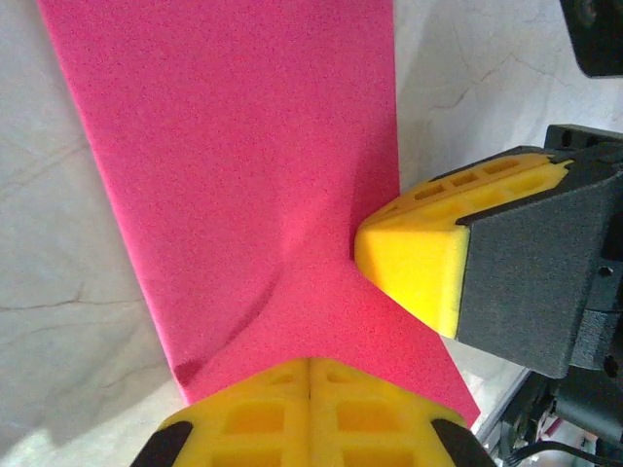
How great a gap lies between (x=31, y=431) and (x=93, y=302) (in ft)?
0.093

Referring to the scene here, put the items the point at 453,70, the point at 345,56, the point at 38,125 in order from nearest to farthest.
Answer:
the point at 38,125 < the point at 345,56 < the point at 453,70

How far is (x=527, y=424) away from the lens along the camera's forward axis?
336 mm

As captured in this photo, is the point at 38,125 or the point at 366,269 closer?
the point at 38,125

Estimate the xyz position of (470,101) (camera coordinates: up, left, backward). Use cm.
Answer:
(5.6, -6.9, -16.0)

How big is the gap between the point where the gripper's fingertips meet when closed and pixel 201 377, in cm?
2.9

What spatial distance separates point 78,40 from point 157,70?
14 mm

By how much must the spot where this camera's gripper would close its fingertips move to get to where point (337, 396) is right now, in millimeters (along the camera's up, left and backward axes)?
(5, -5, 22)

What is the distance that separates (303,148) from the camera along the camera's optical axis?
10.5 cm

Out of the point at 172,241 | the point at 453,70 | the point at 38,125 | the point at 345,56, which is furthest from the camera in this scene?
the point at 453,70

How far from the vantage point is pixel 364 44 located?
0.112 metres

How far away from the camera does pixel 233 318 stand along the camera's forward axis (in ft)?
0.334

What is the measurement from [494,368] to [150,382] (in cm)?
24.8

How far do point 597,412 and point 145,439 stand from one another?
37.9 cm

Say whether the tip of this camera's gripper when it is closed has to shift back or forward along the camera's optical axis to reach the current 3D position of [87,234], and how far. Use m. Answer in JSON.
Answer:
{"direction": "back", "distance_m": 0.018}

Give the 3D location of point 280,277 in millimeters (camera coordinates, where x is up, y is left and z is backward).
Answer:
(-12, 7, -111)

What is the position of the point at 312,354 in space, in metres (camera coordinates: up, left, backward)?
(-0.040, -0.002, -0.127)

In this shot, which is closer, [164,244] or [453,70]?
[164,244]

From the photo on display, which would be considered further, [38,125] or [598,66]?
[598,66]

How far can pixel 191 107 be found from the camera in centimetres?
8.2

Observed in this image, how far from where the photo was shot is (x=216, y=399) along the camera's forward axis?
0.231 ft

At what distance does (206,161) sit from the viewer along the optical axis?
0.087 m

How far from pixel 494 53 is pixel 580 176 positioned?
0.307ft

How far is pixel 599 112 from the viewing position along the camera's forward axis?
0.292 metres

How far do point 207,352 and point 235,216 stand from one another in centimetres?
3.6

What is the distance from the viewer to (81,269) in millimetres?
76

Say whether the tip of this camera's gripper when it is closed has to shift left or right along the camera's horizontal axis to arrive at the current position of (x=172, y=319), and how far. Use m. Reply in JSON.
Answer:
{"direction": "left", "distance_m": 0.032}
